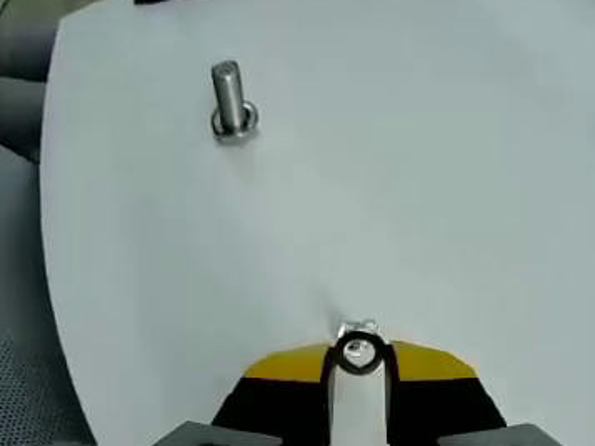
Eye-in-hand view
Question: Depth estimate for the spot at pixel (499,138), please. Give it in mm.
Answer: It's about 273 mm away.

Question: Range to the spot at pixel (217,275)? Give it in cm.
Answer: Roughly 22.5 cm from the viewpoint.

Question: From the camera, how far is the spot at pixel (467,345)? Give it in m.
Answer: About 0.202 m from the camera.

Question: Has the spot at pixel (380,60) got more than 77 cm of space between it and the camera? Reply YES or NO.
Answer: NO

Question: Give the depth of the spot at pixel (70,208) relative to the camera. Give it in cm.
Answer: 24.5 cm.

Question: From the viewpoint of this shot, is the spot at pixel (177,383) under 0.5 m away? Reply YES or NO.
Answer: YES

